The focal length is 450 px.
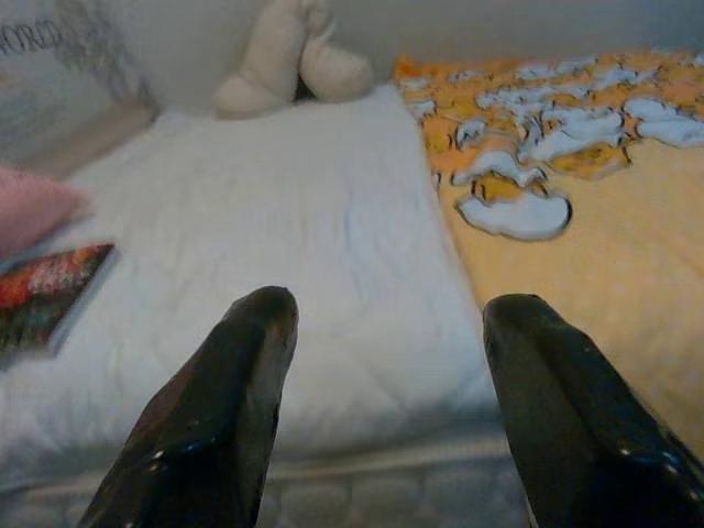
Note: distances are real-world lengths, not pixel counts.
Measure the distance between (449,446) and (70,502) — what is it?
364mm

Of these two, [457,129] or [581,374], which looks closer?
[581,374]

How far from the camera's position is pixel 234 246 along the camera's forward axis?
60.0 cm

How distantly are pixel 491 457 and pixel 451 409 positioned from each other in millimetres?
62

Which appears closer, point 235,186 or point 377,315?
point 377,315

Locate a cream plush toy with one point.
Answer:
(292, 56)

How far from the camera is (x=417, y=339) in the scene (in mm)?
426

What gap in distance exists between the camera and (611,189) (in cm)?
55.1

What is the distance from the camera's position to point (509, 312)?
0.093 metres

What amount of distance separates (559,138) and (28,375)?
79.5 centimetres

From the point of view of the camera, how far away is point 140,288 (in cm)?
54.3

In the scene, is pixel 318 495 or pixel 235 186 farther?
pixel 235 186

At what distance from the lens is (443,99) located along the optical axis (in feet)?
3.563

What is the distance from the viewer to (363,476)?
16.47 inches

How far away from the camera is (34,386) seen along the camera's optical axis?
0.440 meters

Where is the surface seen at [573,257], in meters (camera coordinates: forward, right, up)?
(0.454, 0.223, 0.007)

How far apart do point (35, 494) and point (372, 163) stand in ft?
2.075

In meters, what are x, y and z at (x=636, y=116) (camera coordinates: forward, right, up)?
(0.766, 0.486, 0.257)
